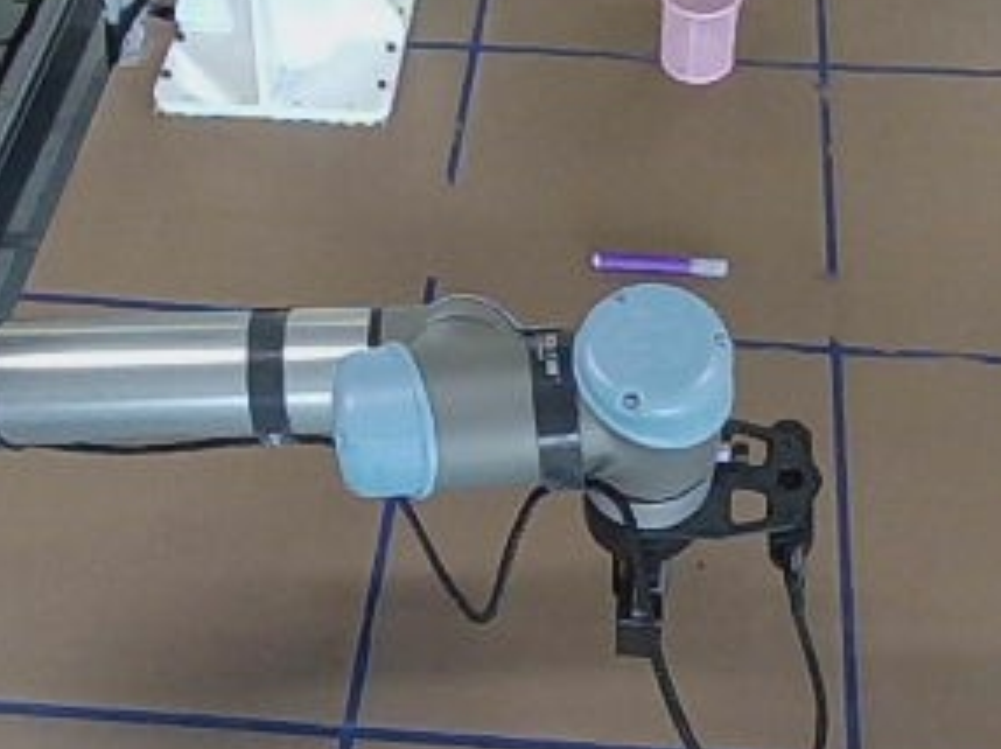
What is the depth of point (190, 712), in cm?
103.3
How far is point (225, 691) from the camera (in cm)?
104.8
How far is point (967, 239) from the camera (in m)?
1.322
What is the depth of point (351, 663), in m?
1.057
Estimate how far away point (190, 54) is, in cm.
145.7
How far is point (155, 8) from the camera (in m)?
1.454
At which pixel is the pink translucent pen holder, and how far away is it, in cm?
(701, 19), 139.5 cm
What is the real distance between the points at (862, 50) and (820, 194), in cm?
23.7
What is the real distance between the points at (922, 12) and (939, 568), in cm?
72.7
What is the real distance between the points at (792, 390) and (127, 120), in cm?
77.9
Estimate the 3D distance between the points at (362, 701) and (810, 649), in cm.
36.8
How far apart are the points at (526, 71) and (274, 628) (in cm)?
70.0
